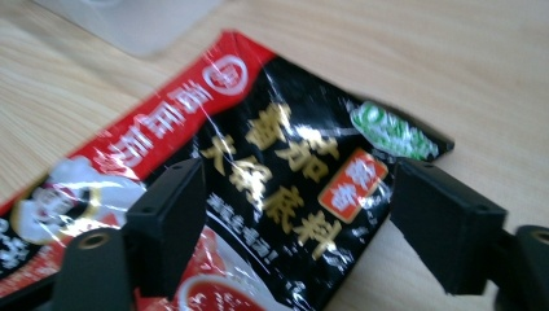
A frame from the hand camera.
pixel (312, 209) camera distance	124 millimeters.
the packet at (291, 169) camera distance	129 millimeters.
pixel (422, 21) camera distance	216 millimeters.
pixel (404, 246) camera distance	136 millimeters.
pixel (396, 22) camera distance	218 millimeters.
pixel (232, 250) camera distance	122 millimeters.
